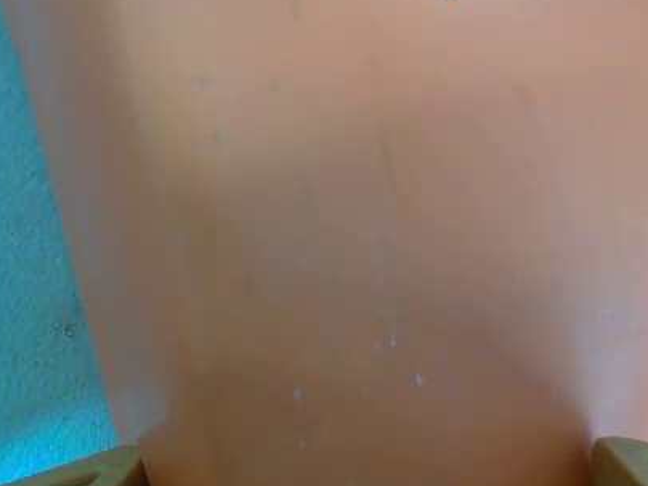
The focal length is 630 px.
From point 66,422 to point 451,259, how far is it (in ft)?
0.26

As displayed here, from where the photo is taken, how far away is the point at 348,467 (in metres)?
0.07

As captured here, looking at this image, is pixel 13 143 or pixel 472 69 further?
pixel 13 143

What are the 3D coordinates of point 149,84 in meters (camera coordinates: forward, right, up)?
(0.064, -0.017, 0.016)

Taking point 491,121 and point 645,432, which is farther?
point 645,432

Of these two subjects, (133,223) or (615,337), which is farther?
(615,337)

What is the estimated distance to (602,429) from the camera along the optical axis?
0.300ft

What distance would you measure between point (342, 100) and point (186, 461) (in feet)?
0.15

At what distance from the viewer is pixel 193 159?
0.214 ft

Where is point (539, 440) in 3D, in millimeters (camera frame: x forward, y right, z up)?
(85, 30, -27)

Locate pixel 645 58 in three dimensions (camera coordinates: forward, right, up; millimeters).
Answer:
(89, 48, 27)

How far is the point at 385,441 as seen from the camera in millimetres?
76

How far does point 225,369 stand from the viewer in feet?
0.23

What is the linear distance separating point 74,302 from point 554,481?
3.38 inches

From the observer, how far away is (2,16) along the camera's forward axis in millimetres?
107

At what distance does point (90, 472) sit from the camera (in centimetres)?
8.4

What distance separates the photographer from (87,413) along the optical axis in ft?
0.39

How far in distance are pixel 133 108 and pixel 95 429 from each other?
0.07 m

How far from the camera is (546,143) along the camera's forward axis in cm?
8.2

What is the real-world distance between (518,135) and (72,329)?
3.32 inches
